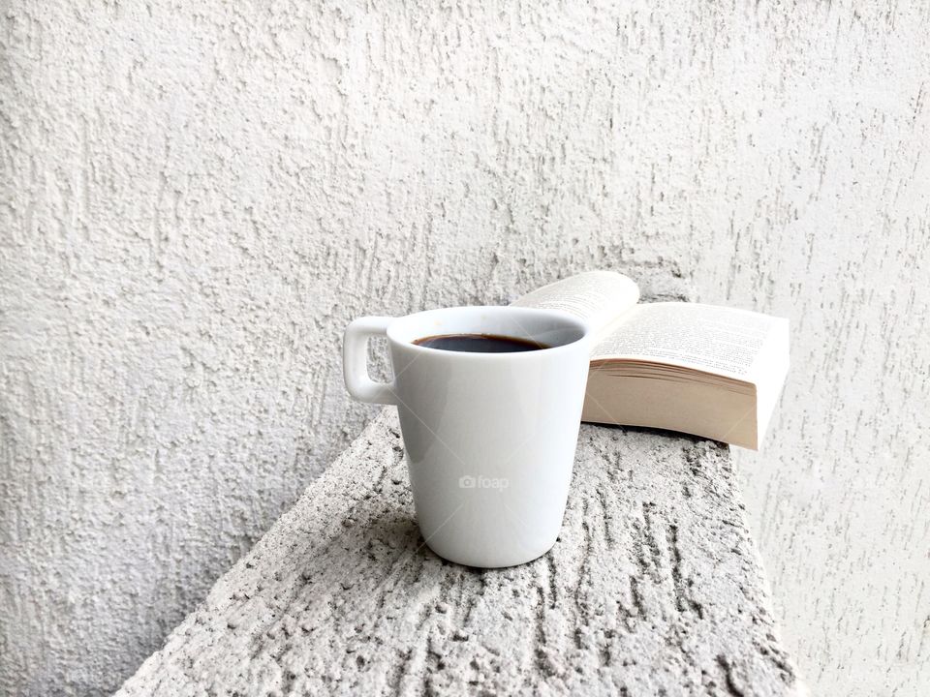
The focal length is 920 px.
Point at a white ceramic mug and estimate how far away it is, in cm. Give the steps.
Position in the image: (482, 425)
Opposite edges: (448, 309), (521, 562)
Apparent size = √((521 − 448)² + (562 − 309)²) = 263 px
Real size ≈ 11.0 cm
Depth = focal length × real size ÷ apparent size = 920 × 11.0 ÷ 263 = 38.5 cm
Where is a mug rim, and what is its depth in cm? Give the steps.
Position in the image: (494, 309)
Opposite edges: (386, 332), (591, 332)
Apparent size = 591 − 386 = 205 px
Real size ≈ 8.8 cm
Depth = focal length × real size ÷ apparent size = 920 × 8.8 ÷ 205 = 39.5 cm
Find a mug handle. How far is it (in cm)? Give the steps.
Position in the image: (361, 361)
Opposite edges: (359, 318), (370, 403)
Apparent size = √((370 − 359)² + (403 − 318)²) = 86 px
Real size ≈ 3.9 cm
Depth = focal length × real size ÷ apparent size = 920 × 3.9 ÷ 86 = 41.7 cm
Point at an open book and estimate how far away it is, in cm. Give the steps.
Position in the image: (674, 360)
Opposite edges: (517, 300), (777, 399)
Apparent size = √((777 − 517)² + (399 − 300)²) = 278 px
Real size ≈ 16.3 cm
Depth = focal length × real size ÷ apparent size = 920 × 16.3 ÷ 278 = 53.9 cm
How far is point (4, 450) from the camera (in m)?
0.553
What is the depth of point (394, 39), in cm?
63.3
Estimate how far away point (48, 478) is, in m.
0.567
